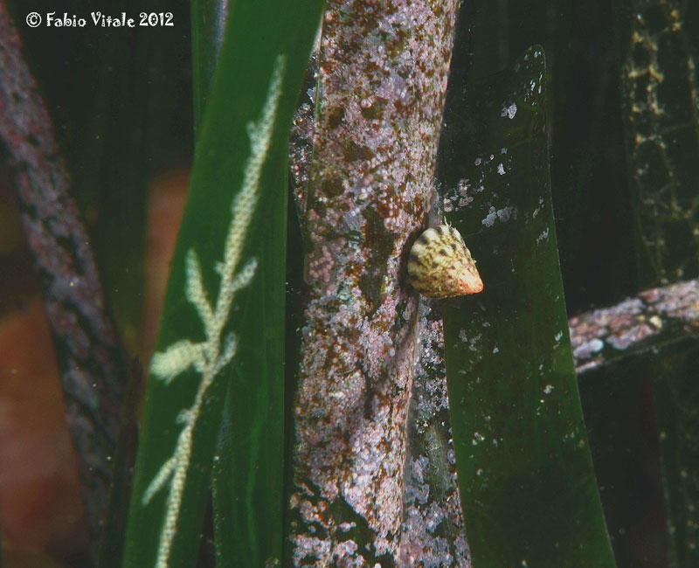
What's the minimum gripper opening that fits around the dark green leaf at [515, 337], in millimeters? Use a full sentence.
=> The width across the dark green leaf at [515, 337] works out to 10 mm.
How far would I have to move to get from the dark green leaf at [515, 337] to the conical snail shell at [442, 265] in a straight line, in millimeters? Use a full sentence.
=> The dark green leaf at [515, 337] and the conical snail shell at [442, 265] are 12 mm apart.
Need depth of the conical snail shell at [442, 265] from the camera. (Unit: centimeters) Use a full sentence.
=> Measured from the camera, the conical snail shell at [442, 265] is 3.8 cm away.
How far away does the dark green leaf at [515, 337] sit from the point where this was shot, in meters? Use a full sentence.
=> The dark green leaf at [515, 337] has a depth from the camera of 0.044 m.
